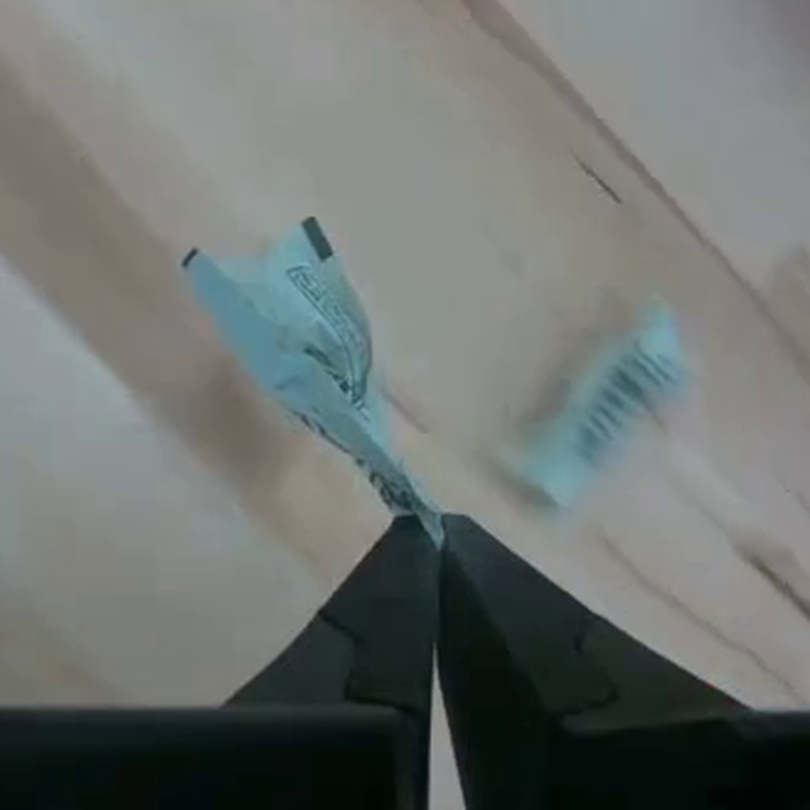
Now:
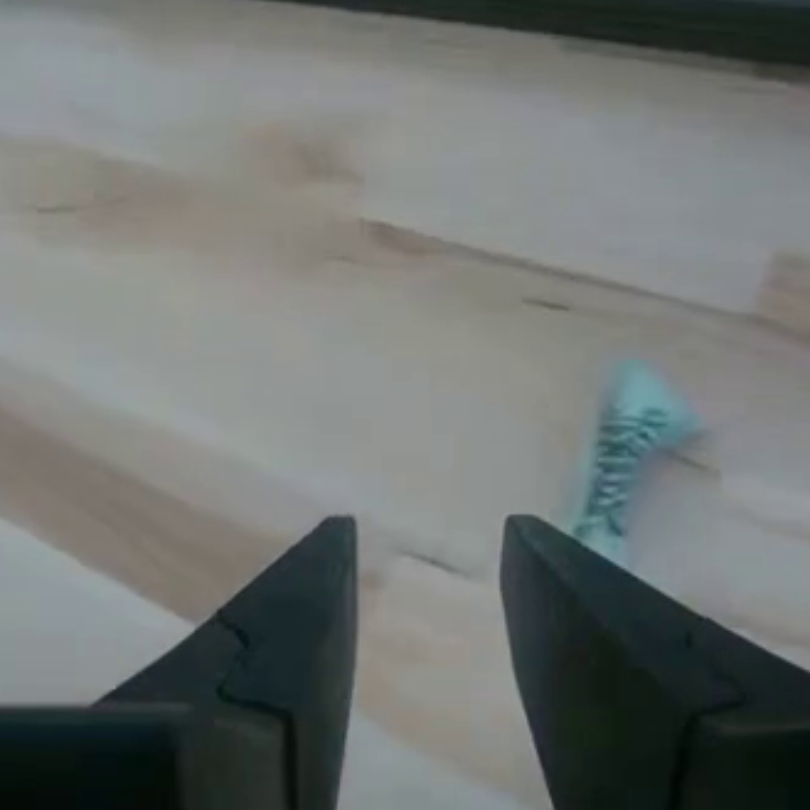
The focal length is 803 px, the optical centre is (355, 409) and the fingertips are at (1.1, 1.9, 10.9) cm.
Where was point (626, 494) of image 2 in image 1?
[616, 432]
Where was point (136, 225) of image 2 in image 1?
out of view
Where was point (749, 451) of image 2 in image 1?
[704, 425]
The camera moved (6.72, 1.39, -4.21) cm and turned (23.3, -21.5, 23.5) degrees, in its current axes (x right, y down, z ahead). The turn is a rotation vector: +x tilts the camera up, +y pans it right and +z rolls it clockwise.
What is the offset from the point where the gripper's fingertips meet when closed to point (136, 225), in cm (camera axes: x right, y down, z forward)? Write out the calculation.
Same point in image 1: out of view, so can't triangulate
Depth ≈ 27.7 cm
Right of the camera = (x − centre x) × depth / focal length = (136 − 355) × 27.7 / 803 = -7.6 cm
Down from the camera = (y − centre y) × depth / focal length = (225 − 409) × 27.7 / 803 = -6.3 cm
From the fingertips = (right, down, depth) − fingertips = (-7.6, -6.3, 27.7) − (1.1, 1.9, 10.9) = (-8.7, -8.2, 16.8) cm
Between the fingers? no
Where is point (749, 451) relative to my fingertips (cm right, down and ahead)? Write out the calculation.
Same point in image 1: (704, 425)
Lens distortion: small
Corrected for the turn = (704, 425) rotated by (-23.3, 21.5, -23.5) degrees = (1240, 543)
Shift in x = 1240 − 749 = 491 px
Pixels from centre = 1240 − 355 = 885 px
Depth = (focal length × move right − pixels from centre × move ahead) / shift = (803 × 6.72 − 885 × (-4.21)) / 491 = (5396.16 − (-3725.85)) / 491 = 9122.01 / 491 = 18.6 cm
Right of the camera = (x − centre x) × depth / focal length = (749 − 355) × 18.6 / 803 = 9.1 cm
Down from the camera = (y − centre y) × depth / focal length = (451 − 409) × 18.6 / 803 = 1.0 cm
From the fingertips = (right, down, depth) − fingertips = (9.1, 1.0, 18.6) − (1.1, 1.9, 10.9) = (8.0, -0.9, 7.7) cm
Between the fingers? no
